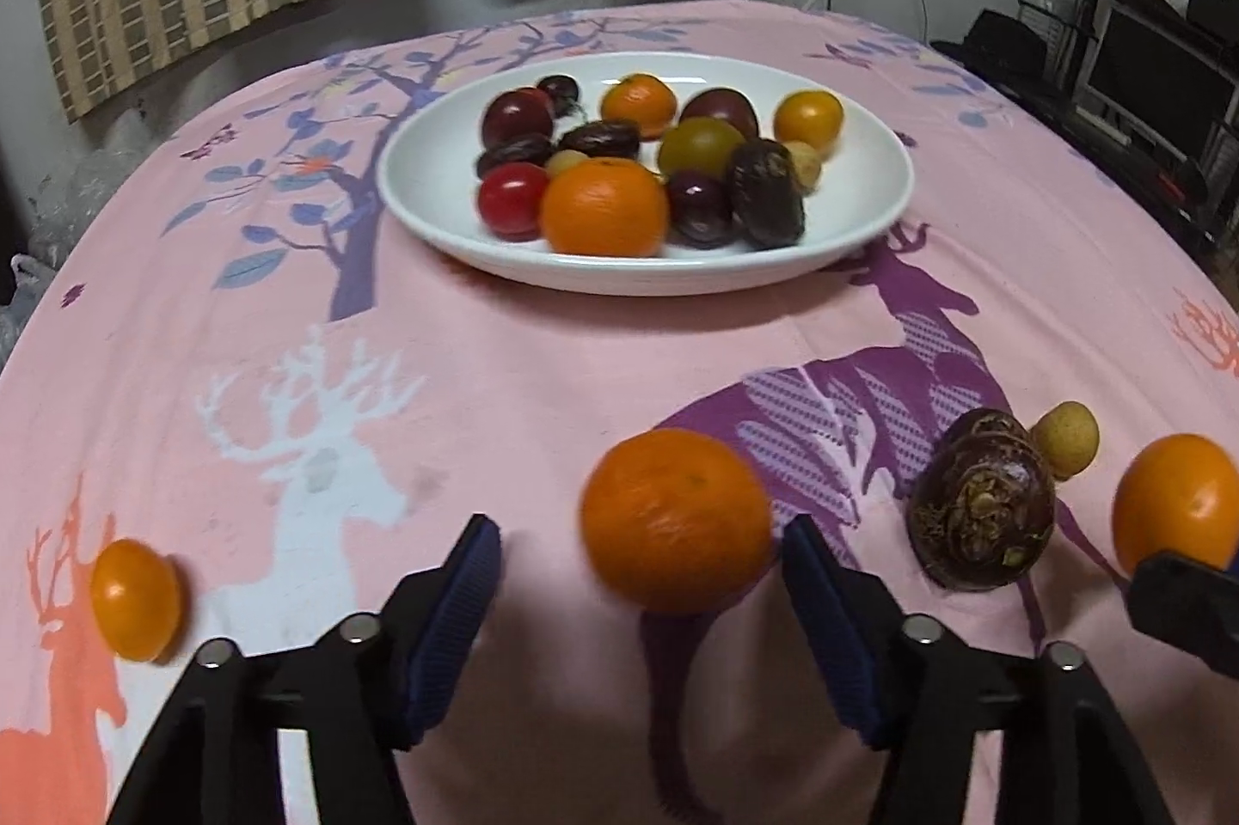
Measured point to point, the white plate located at (429, 186) and the pink cloth located at (185, 395) are 6in apart.
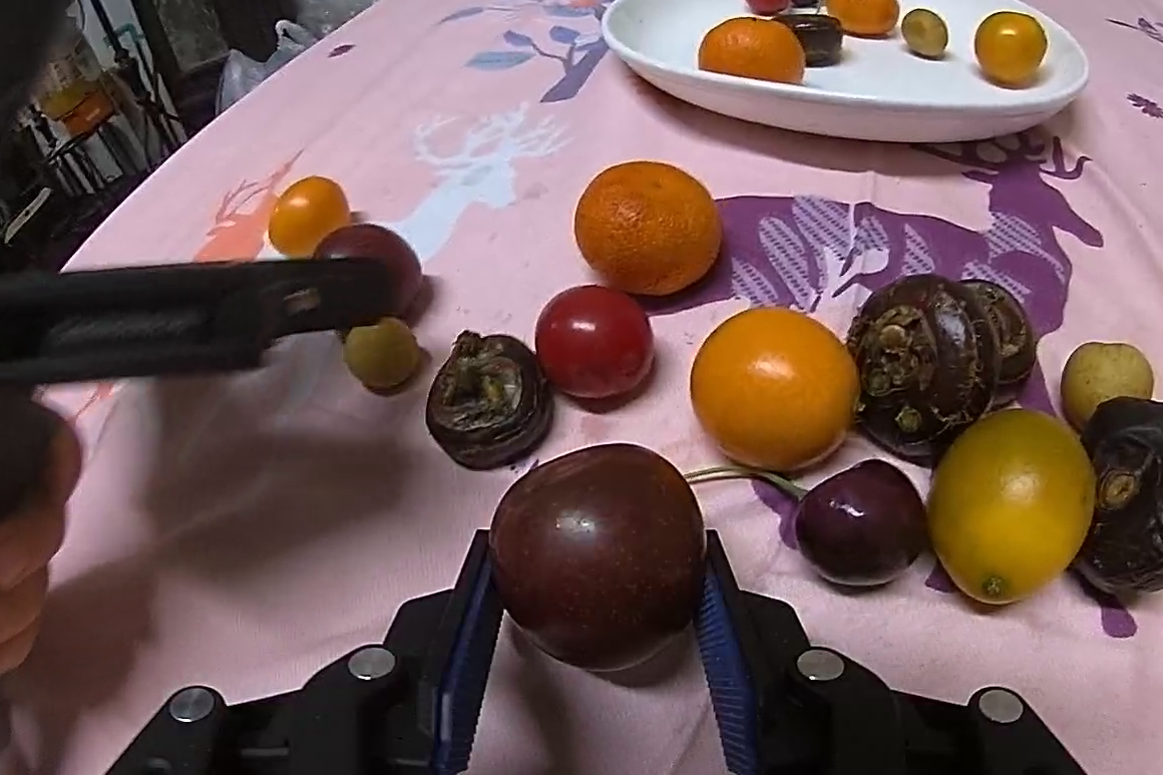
Measured point to point, the yellow fruit located at (1015, 485) and the white plate located at (670, 14) are 13in apart.
